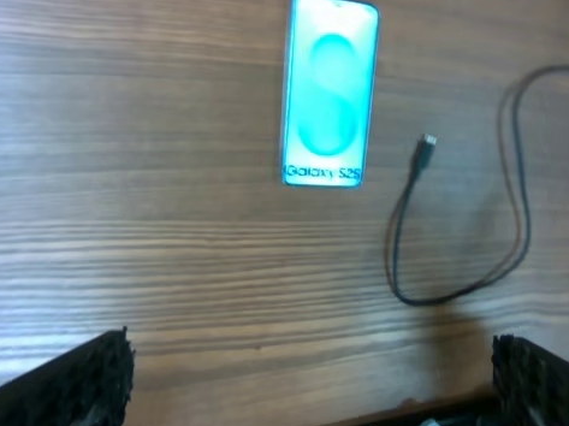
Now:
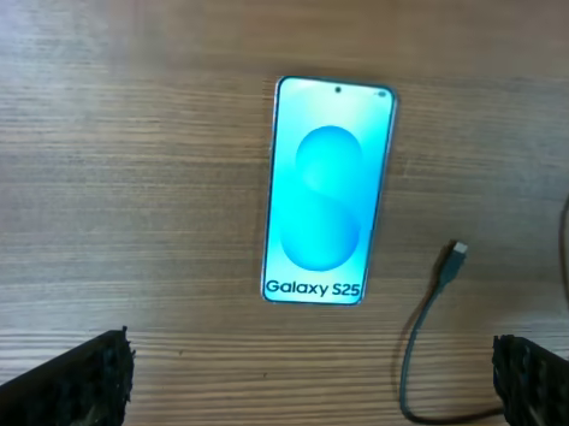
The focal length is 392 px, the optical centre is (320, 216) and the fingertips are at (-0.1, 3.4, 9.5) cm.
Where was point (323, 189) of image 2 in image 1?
[329, 86]
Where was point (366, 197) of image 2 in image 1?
[361, 94]
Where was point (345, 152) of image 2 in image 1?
[344, 56]
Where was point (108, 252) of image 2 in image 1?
[152, 142]
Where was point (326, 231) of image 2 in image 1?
[332, 122]
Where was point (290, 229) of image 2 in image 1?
[304, 119]
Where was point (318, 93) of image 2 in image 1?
[323, 6]
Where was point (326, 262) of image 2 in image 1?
[333, 149]
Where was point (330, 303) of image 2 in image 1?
[337, 186]
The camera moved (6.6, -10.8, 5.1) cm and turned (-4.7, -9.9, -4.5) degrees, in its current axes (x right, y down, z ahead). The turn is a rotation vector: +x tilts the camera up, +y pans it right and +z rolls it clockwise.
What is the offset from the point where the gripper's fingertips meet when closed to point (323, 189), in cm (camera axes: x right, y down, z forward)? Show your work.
Same point in image 1: (329, 86)
Lens distortion: small
Corrected for the turn = (329, 86) rotated by (4.7, 9.9, 4.5) degrees = (411, 50)
Shift in y = 50 - 189 = -139 px
Pixels from centre = 50 - 216 = -166 px
Depth = (focal length * move down - pixels from centre * move ahead) / shift = (392 * (-10.8) - (-166) * 5.1) / (-139) = (-4233.6 - (-846.6)) / (-139) = -3387 / (-139) = 24.4 cm
Right of the camera = (x - centre x) * depth / focal length = (323 - 320) * 24.4 / 392 = 0.2 cm
Down from the camera = (y - centre y) * depth / focal length = (189 - 216) * 24.4 / 392 = -1.7 cm
From the fingertips = (right, down, depth) - fingertips = (0.2, -1.7, 24.4) - (-0.1, 3.4, 9.5) = (0.3, -5.1, 14.9) cm
Between the fingers? no
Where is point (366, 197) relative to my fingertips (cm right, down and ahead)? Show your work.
Same point in image 1: (361, 94)
Lens distortion: small
Corrected for the turn = (361, 94) rotated by (4.7, 9.9, 4.5) degrees = (445, 59)
Shift in y = 59 - 197 = -138 px
Pixels from centre = 59 - 216 = -157 px
Depth = (focal length * move down - pixels from centre * move ahead) / shift = (392 * (-10.8) - (-157) * 5.1) / (-138) = (-4233.6 - (-800.7)) / (-138) = -3432.9 / (-138) = 24.9 cm
Right of the camera = (x - centre x) * depth / focal length = (366 - 320) * 24.9 / 392 = 2.9 cm
Down from the camera = (y - centre y) * depth / focal length = (197 - 216) * 24.9 / 392 = -1.2 cm
From the fingertips = (right, down, depth) - fingertips = (2.9, -1.2, 24.9) - (-0.1, 3.4, 9.5) = (3.0, -4.6, 15.4) cm
Between the fingers? no
